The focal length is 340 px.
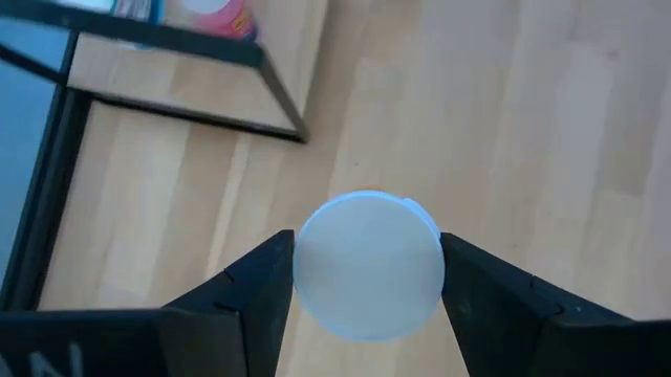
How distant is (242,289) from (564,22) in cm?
38.6

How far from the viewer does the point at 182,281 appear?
312 millimetres

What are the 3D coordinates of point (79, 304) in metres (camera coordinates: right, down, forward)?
(-0.242, 0.105, 0.313)

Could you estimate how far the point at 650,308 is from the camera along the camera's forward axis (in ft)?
0.99

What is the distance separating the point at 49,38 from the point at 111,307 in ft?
0.80

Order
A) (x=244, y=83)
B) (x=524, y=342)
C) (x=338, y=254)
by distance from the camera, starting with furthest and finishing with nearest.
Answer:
(x=244, y=83)
(x=338, y=254)
(x=524, y=342)

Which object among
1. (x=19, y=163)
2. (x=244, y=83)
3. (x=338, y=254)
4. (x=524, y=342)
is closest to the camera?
(x=524, y=342)

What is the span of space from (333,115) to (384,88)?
5.4 cm

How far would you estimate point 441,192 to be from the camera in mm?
311

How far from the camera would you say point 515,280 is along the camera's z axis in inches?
2.82

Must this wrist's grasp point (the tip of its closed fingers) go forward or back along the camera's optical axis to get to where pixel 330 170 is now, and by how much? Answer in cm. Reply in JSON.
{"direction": "forward", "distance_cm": 20.5}

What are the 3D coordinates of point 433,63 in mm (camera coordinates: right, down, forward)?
(90, -121, 318)

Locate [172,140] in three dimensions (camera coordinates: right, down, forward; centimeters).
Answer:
(-15.6, -4.8, 31.8)

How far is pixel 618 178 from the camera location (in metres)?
0.31

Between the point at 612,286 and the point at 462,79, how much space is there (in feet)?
0.76

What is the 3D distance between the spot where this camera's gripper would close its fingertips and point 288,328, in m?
0.23

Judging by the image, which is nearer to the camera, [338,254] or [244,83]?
[338,254]

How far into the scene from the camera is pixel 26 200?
29.9 cm

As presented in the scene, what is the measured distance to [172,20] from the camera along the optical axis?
275mm

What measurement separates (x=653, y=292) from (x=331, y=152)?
0.32 metres

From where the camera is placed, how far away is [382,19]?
12.64 inches

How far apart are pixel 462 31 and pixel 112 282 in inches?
15.93

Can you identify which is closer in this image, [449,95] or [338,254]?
[338,254]

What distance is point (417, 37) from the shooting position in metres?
0.32

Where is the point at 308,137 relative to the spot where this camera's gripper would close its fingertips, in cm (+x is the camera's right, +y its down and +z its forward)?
(-3.7, -6.8, 20.2)

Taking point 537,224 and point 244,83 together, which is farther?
point 537,224

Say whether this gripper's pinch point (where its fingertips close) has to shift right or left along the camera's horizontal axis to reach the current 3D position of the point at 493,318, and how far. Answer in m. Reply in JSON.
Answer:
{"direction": "right", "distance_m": 0.025}
